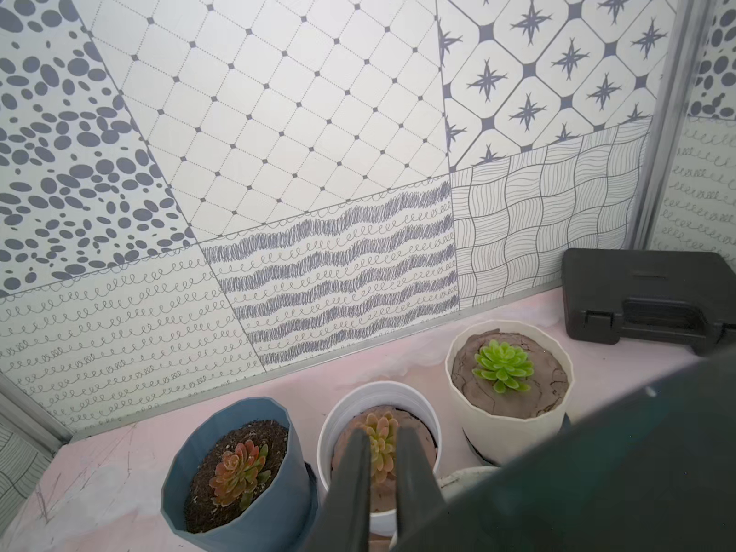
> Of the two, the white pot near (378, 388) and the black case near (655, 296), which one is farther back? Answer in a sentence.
It's the black case.
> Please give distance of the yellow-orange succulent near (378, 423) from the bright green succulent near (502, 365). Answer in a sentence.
The distance is about 5.9 inches.
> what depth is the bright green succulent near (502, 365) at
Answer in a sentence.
It's roughly 13.5 inches from the lens.
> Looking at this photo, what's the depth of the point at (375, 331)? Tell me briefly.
24.9 inches, roughly.
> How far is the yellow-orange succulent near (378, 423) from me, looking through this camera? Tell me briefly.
Somewhere near 13.1 inches.
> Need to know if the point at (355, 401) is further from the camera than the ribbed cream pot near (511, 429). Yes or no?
yes
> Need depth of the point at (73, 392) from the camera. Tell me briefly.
Roughly 23.1 inches.
